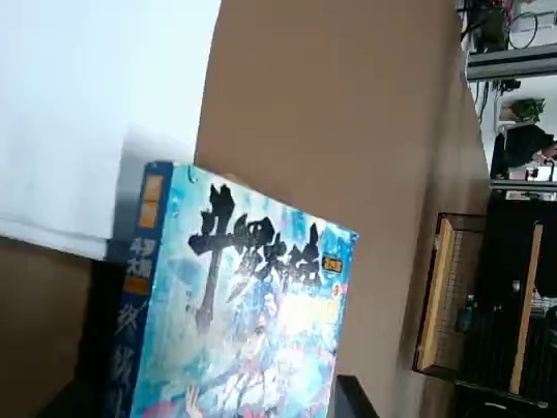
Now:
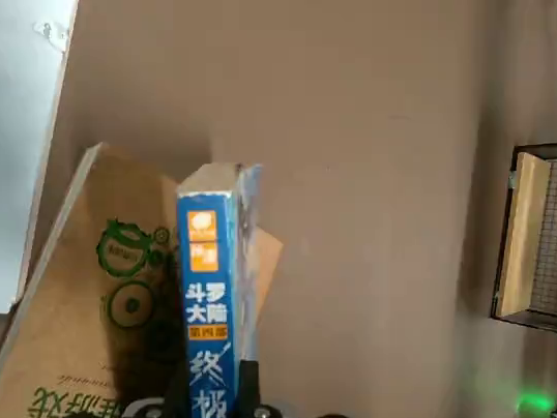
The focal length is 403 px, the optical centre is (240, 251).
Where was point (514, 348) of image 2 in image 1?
[419, 401]
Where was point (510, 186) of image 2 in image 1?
[435, 248]
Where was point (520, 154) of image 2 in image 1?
[442, 220]
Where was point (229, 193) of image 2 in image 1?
moved
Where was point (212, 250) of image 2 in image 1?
moved
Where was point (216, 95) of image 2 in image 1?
[290, 64]
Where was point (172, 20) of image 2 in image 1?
out of view
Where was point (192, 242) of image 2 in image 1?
moved
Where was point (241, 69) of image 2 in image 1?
[311, 47]
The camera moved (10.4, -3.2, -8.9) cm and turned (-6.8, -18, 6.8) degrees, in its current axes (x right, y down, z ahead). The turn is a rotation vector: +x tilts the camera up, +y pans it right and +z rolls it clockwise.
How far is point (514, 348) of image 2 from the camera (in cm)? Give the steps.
Match in image 1: (419, 401)
Lens distortion: small
With the camera's turn undone = (419, 401) rotated by (6.8, 18, -6.8) degrees = (609, 342)
Shift in x = 609 - 514 = 95 px
Pixels from centre = 609 - 240 = 369 px
Depth = (focal length * move right - pixels from centre * move ahead) / shift = (403 * 10.4 - 369 * (-8.9)) / 95 = (4191.2 - (-3284.1)) / 95 = 7475.3 / 95 = 78.7 cm
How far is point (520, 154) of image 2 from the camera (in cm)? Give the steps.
Match in image 1: (442, 220)
Lens distortion: small
With the camera's turn undone = (442, 220) rotated by (6.8, 18, -6.8) degrees = (635, 117)
Shift in x = 635 - 520 = 115 px
Pixels from centre = 635 - 240 = 395 px
Depth = (focal length * move right - pixels from centre * move ahead) / shift = (403 * 10.4 - 395 * (-8.9)) / 115 = (4191.2 - (-3515.5)) / 115 = 7706.7 / 115 = 67.0 cm
